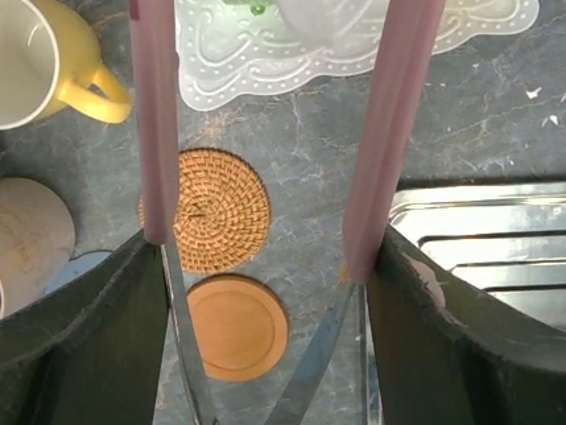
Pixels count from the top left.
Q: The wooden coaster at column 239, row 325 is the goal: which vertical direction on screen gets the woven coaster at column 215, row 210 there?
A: down
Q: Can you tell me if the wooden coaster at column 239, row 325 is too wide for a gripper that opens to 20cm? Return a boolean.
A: False
